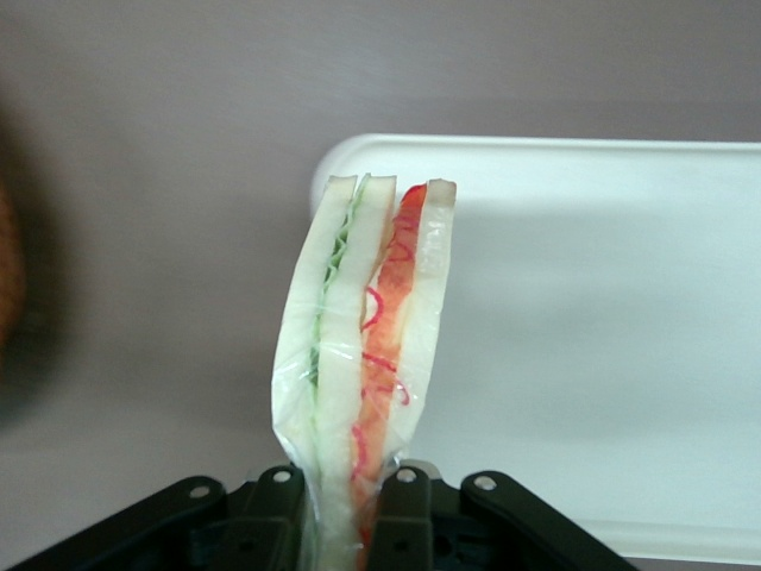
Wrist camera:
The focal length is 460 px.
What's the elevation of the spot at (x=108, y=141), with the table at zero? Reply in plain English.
It's 0.000 m up.
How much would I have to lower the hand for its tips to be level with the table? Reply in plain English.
I'd estimate 0.122 m.
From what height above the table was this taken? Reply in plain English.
It's 0.262 m up.
